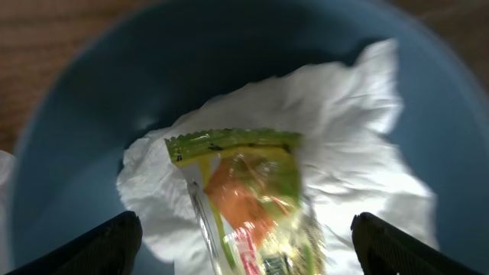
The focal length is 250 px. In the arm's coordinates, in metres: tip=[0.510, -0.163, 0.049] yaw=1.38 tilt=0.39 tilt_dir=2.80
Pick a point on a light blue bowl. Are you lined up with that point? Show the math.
Light blue bowl: at (195, 46)
Going straight down, the gripper lands at: (242, 210)
Offset right in the image ≈ -0.021 m
Offset up in the image ≈ 0.071 m
Image right, in the arm's axes = (cos(yaw), sin(yaw)) = (cos(1.38), sin(1.38)) = (0.190, 0.982)
Image up, in the arm's axes = (-sin(yaw), cos(yaw)) = (-0.982, 0.190)
Move = offset right × image right + offset up × image up = -0.021 × (0.190, 0.982) + 0.071 × (-0.982, 0.190) = (-0.074, -0.007) m
Target = tip + move = (0.510, -0.163) + (-0.074, -0.007) = (0.436, -0.170) m
Length of the move = √((-0.074)² + (-0.007)²) = 0.074 m
Lined up (within 0.02 m)? 0.074 ≥ 0.02, so no
